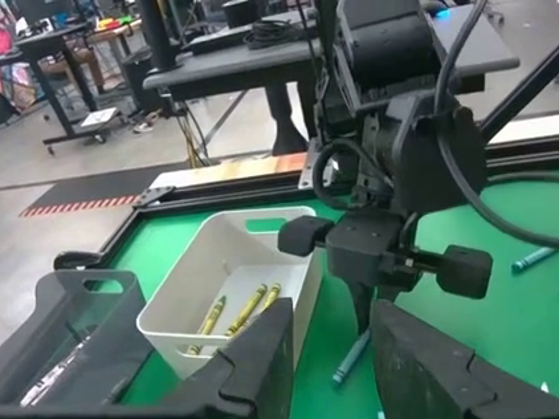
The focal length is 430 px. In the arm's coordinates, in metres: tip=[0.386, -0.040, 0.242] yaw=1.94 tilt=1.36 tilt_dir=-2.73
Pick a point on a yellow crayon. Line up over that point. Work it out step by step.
Yellow crayon: pixel (212, 317)
Spot straight below the gripper: below the picture
Offset right in the picture ≈ -0.146 m
Offset up in the picture ≈ 0.275 m
Picture right, in the arm's axes = (cos(yaw), sin(yaw)) = (cos(1.94), sin(1.94)) = (-0.361, 0.933)
Picture up, in the arm's axes = (-sin(yaw), cos(yaw)) = (-0.933, -0.361)
Move = offset right × picture right + offset up × picture up = -0.146 × (-0.361, 0.933) + 0.275 × (-0.933, -0.361) = (-0.204, -0.235) m
New position = tip + move = (0.386, -0.040) + (-0.204, -0.235) = (0.182, -0.275) m
Distance to move = √((-0.204)² + (-0.235)²) = 0.311 m
Lined up already (within 0.02 m)? 0.311 ≥ 0.02, so no
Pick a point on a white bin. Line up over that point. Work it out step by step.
White bin: pixel (232, 260)
Spot straight below the gripper: below the picture
Offset right in the picture ≈ -0.130 m
Offset up in the picture ≈ 0.361 m
Picture right, in the arm's axes = (cos(yaw), sin(yaw)) = (cos(1.94), sin(1.94)) = (-0.361, 0.933)
Picture up, in the arm's axes = (-sin(yaw), cos(yaw)) = (-0.933, -0.361)
Move = offset right × picture right + offset up × picture up = -0.130 × (-0.361, 0.933) + 0.361 × (-0.933, -0.361) = (-0.290, -0.252) m
New position = tip + move = (0.386, -0.040) + (-0.290, -0.252) = (0.096, -0.292) m
Distance to move = √((-0.290)² + (-0.252)²) = 0.384 m
Lined up already (within 0.02 m)? 0.384 ≥ 0.02, so no
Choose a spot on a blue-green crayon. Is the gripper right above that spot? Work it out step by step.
Blue-green crayon: pixel (521, 267)
Spot straight below the gripper: below the picture
Offset right in the picture ≈ 0.184 m
Offset up in the picture ≈ 0.276 m
Picture right, in the arm's axes = (cos(yaw), sin(yaw)) = (cos(1.94), sin(1.94)) = (-0.361, 0.933)
Picture up, in the arm's axes = (-sin(yaw), cos(yaw)) = (-0.933, -0.361)
Move = offset right × picture right + offset up × picture up = 0.184 × (-0.361, 0.933) + 0.276 × (-0.933, -0.361) = (-0.324, 0.072) m
New position = tip + move = (0.386, -0.040) + (-0.324, 0.072) = (0.062, 0.032) m
Distance to move = √((-0.324)² + 0.072²) = 0.332 m
Lined up (within 0.02 m)? 0.332 ≥ 0.02, so no
